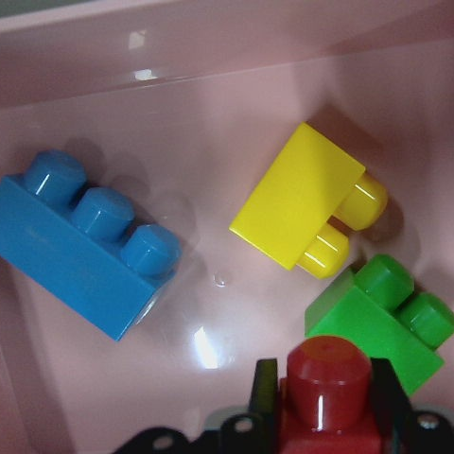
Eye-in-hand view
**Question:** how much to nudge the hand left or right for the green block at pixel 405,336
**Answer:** right: 5cm

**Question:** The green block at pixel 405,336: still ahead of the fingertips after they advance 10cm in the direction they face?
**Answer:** no

